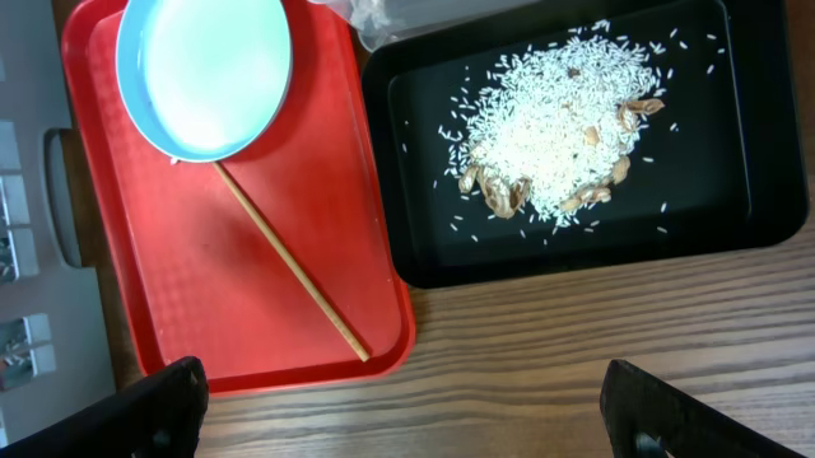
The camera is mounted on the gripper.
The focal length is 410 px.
> Give the lateral move that would center the gripper on the red tray at (219, 305). Reply in plain English.
To be in line with the red tray at (219, 305), the fingertips should slide 7.3 inches left.
> remaining gripper advance to the thin wooden stick? Reply in plain English.
Moving straight along its axis, the tool tip reaches the level of the thin wooden stick after 11.3 inches.
> What is the depth value of the red tray at (219, 305)? Reply in plain English.
The distance between the lens and the red tray at (219, 305) is 16.1 inches.
